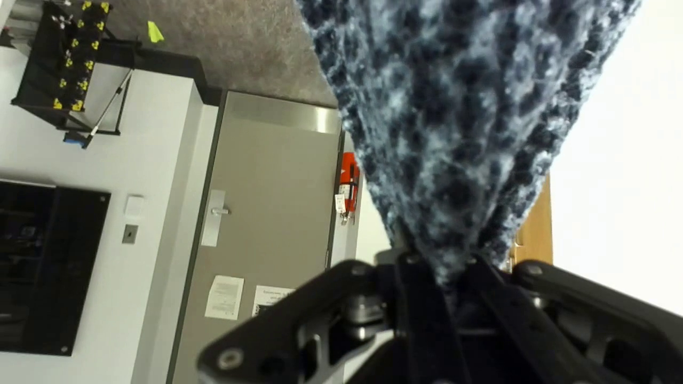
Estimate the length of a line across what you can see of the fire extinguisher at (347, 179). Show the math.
Actual size ≈ 48.4 cm
Edges: (343, 224), (350, 152)
Size in pixels = √((350 − 343)² + (224 − 152)²) = 72 px
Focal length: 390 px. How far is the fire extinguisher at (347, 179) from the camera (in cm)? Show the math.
Distance = focal length × actual size / size in pixels = 390 × 48.4 / 72 = 262.2 cm
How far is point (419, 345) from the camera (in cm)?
8.1
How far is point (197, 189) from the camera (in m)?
2.519
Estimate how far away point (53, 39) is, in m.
2.019
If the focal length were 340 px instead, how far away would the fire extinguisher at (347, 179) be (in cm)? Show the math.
Distance = focal length × actual size / size in pixels = 340 × 48.4 / 72 = 228.6 cm
